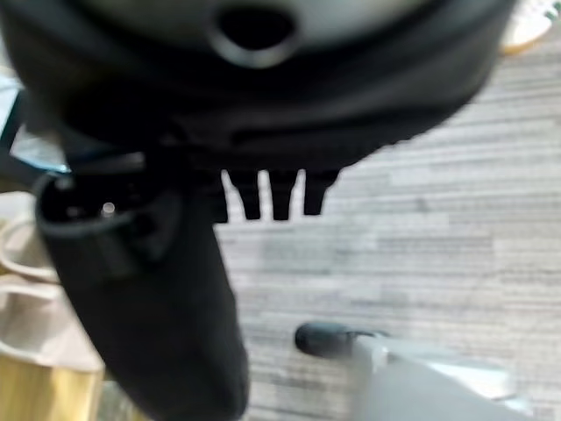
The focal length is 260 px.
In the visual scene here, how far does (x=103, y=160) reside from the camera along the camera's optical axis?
60 millimetres

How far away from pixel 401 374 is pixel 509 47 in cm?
75.2

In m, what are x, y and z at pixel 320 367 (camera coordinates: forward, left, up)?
(0.514, -0.078, -0.289)

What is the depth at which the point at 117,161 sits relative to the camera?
0.198 ft

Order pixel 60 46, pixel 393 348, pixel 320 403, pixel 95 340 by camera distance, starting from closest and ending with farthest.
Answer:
pixel 60 46 < pixel 95 340 < pixel 393 348 < pixel 320 403

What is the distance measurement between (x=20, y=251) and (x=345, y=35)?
47.0 centimetres

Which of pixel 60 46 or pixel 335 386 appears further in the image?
pixel 335 386

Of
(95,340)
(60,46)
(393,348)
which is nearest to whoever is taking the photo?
(60,46)

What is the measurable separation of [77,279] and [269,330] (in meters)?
0.549

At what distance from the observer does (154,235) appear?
0.197 feet

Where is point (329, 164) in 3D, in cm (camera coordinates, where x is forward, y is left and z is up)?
(7.1, -1.3, 1.5)

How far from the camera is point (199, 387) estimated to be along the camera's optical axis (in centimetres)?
8.1

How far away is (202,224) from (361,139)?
0.148 ft

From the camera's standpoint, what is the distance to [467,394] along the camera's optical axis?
128 millimetres

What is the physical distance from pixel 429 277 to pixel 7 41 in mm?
588

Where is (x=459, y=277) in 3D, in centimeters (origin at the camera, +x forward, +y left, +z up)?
(49.4, -33.4, -10.9)

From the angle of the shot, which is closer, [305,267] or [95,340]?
[95,340]

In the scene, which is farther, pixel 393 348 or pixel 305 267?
pixel 305 267

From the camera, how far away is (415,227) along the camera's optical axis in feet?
1.769

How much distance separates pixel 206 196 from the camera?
74mm

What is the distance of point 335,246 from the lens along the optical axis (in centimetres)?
57.3

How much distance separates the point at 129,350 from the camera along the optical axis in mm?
69

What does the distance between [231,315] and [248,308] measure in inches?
21.01
